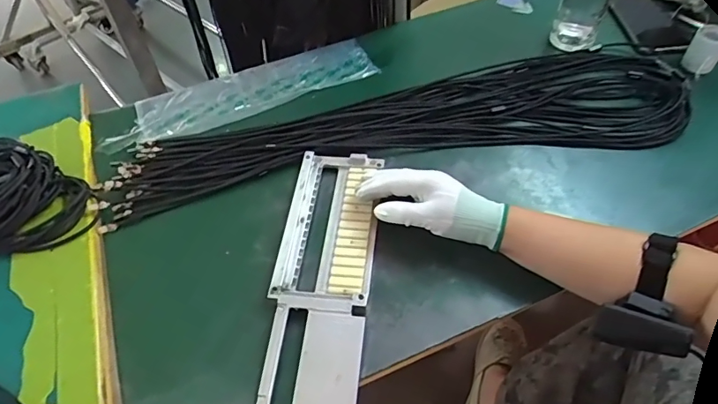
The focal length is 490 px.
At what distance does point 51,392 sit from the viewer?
1.431ft

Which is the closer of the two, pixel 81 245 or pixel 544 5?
pixel 81 245

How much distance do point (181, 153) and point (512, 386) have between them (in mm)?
582

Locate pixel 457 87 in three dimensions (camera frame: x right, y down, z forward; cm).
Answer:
(13.4, -15.5, 66.7)

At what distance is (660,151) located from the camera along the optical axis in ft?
1.986

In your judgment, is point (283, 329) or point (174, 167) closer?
point (283, 329)

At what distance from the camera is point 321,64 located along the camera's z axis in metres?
0.720

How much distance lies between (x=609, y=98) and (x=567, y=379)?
37.8 cm

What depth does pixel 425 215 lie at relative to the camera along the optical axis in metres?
0.496

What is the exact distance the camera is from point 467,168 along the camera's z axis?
2.023 ft

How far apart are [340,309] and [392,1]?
49.9 cm

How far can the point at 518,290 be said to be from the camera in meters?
0.497

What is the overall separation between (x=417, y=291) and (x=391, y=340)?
0.059 metres

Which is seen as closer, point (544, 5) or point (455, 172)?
point (455, 172)

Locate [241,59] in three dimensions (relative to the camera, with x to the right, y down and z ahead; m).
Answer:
(-0.293, -0.355, 1.221)

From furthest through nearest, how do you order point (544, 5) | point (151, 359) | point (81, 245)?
point (544, 5), point (81, 245), point (151, 359)

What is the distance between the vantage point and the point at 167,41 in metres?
2.135

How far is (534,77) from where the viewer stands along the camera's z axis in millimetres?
691

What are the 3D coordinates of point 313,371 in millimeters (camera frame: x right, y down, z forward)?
(-41, 155, 446)

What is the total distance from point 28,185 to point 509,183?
1.809ft

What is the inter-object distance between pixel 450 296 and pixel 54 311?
15.46 inches

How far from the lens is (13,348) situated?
46.5cm

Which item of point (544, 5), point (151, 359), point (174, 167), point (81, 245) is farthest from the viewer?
point (544, 5)
